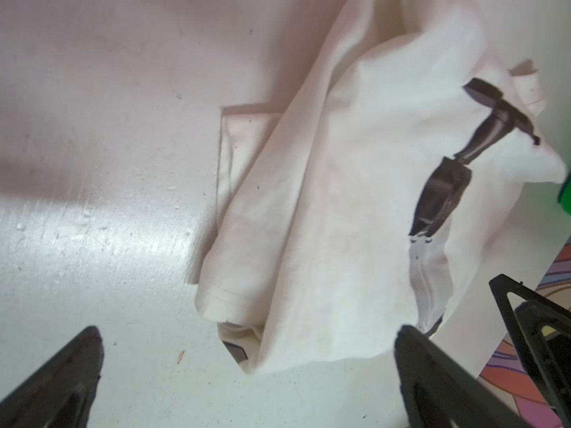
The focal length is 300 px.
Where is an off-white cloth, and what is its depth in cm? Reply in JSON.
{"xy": [307, 294], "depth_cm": 15.4}
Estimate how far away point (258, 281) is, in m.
0.16
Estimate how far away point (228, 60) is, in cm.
12.8
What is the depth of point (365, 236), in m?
0.17
